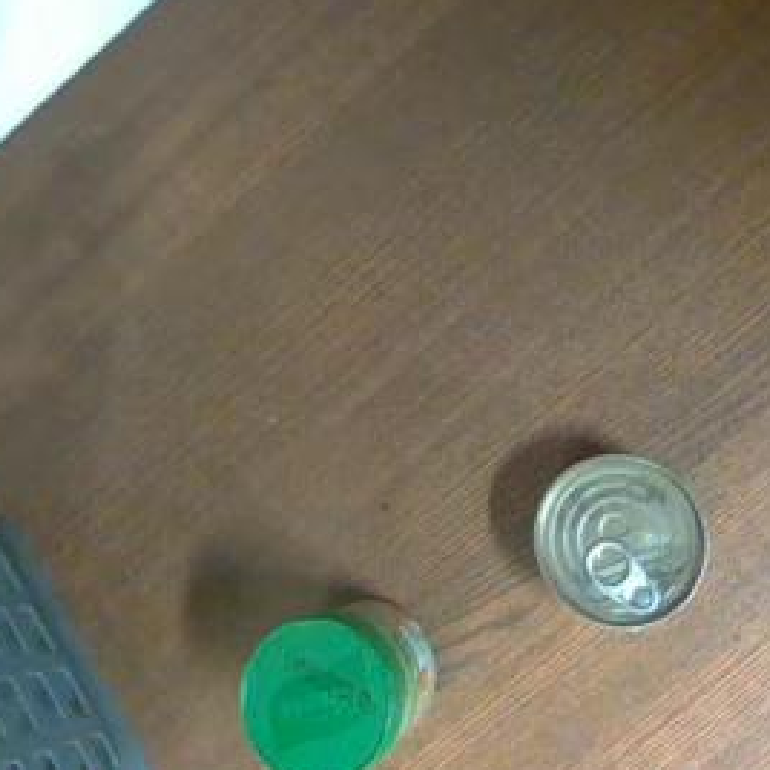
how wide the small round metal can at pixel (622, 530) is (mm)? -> approx. 74 mm
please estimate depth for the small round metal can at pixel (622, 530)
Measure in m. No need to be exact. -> approx. 0.42 m
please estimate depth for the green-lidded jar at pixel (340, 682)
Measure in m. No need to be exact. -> approx. 0.38 m
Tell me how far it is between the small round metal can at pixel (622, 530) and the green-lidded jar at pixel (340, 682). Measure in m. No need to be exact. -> approx. 0.14 m
